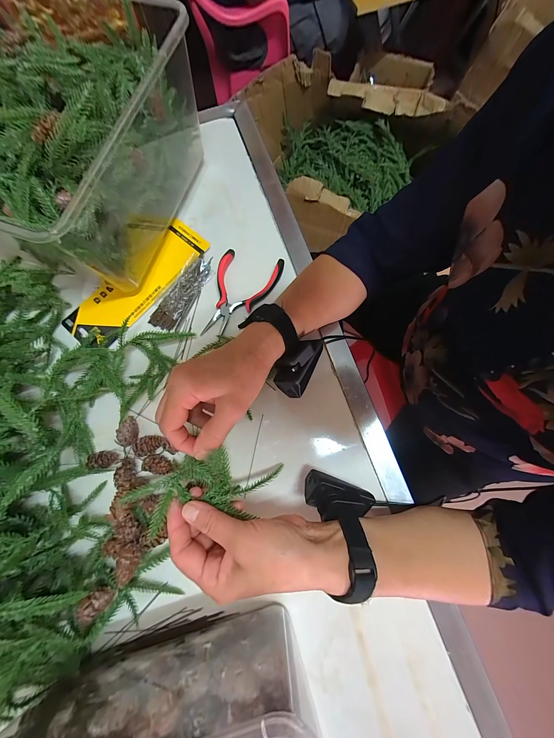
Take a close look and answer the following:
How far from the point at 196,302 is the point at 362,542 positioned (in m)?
0.338

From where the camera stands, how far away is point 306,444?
312 mm

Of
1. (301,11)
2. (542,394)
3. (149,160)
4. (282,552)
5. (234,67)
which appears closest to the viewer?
(282,552)

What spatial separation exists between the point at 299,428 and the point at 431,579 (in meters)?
0.184

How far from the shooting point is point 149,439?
0.301m

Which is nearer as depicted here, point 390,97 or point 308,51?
point 390,97

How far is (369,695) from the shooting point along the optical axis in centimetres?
25.5

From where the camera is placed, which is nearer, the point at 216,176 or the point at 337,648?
the point at 337,648

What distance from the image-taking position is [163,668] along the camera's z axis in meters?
0.230

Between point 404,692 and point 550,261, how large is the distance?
1.434 feet

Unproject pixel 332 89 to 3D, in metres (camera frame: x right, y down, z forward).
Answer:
(0.179, -0.894, 0.835)

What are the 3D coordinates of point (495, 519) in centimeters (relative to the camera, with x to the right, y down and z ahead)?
(22.3, 15.5, 25.4)

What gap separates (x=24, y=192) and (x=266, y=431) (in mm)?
349

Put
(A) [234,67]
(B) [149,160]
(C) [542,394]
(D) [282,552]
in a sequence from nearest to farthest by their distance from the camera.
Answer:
(D) [282,552]
(C) [542,394]
(B) [149,160]
(A) [234,67]

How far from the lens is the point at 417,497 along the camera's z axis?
46.2cm

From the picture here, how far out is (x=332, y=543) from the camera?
0.685ft

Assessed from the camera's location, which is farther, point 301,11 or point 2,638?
point 301,11

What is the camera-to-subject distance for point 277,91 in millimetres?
893

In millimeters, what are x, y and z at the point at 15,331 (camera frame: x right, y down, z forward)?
(-339, -47, 332)

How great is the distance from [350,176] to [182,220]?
772 millimetres

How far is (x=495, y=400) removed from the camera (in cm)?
26.4

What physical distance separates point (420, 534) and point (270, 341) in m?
0.234

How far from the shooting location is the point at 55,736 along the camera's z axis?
0.195m
